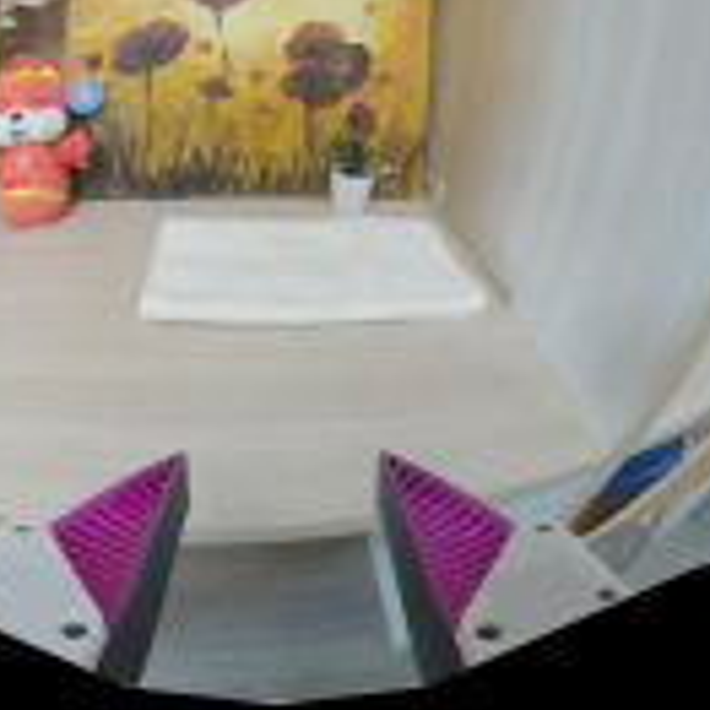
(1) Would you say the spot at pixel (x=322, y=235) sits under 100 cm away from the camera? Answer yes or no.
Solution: Yes
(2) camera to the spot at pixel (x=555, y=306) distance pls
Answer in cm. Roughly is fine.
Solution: 42
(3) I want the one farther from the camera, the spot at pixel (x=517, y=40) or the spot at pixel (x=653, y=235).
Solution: spot at pixel (x=517, y=40)
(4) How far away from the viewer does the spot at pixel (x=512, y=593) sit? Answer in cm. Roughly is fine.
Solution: 9
